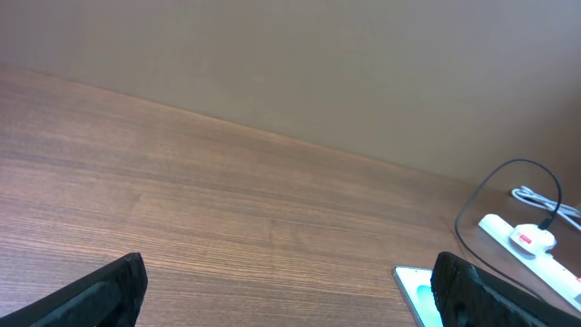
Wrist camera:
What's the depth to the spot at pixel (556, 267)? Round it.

19 in, roughly.

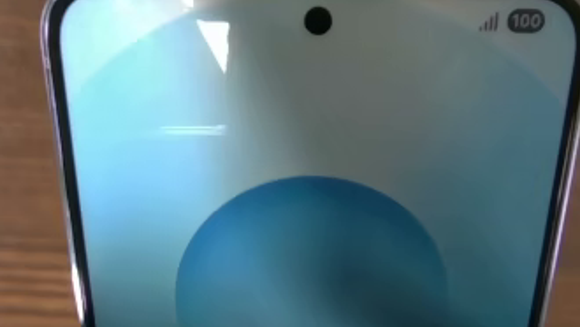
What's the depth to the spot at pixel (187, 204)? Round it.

3 in, roughly.

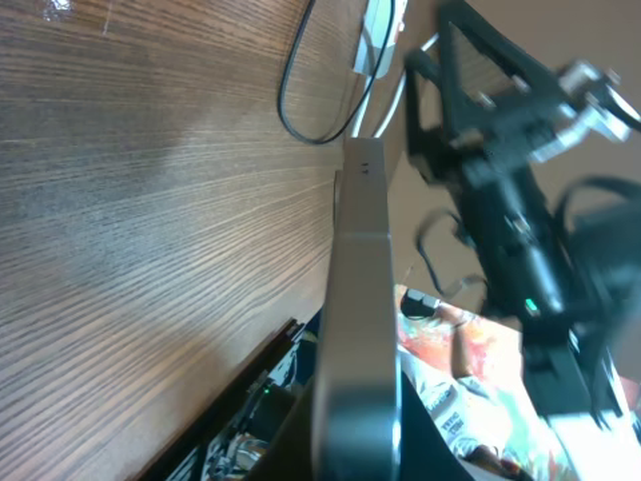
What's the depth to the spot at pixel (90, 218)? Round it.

8 in, roughly.

